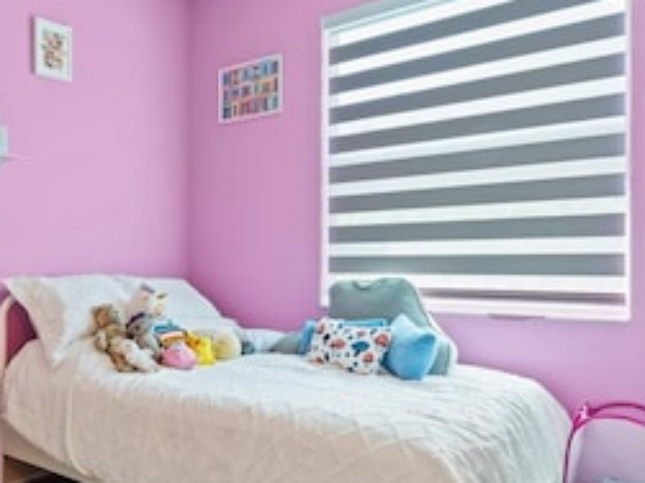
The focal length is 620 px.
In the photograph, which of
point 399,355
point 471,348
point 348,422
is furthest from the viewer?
point 471,348

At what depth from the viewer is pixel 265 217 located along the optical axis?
141 inches

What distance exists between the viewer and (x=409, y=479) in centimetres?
171

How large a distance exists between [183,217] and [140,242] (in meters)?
0.44

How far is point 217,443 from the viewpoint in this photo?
195cm

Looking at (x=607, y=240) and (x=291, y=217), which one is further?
(x=291, y=217)

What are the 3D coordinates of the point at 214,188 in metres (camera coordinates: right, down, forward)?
(-0.68, -0.32, 3.74)

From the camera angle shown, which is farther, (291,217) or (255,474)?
(291,217)

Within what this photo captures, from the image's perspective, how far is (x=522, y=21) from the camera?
3.07 meters

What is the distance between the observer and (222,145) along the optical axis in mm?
3723

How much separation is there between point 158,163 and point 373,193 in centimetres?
125

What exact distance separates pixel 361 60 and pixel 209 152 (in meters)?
1.01

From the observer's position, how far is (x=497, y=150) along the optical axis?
3077 mm

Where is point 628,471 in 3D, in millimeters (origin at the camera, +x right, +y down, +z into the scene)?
(1069, 878, 2766)

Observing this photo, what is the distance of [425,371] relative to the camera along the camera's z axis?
2563mm

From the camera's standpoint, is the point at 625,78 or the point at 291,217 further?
the point at 291,217

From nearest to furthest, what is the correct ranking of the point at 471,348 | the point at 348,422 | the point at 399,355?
the point at 348,422 < the point at 399,355 < the point at 471,348

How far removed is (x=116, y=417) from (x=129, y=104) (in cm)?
192

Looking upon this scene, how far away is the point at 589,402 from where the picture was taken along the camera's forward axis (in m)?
2.86

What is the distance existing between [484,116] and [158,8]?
1.92 meters

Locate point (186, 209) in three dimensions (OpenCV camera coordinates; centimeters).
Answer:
(-88, -20, 382)

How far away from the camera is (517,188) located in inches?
119

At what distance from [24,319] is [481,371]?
6.60 feet
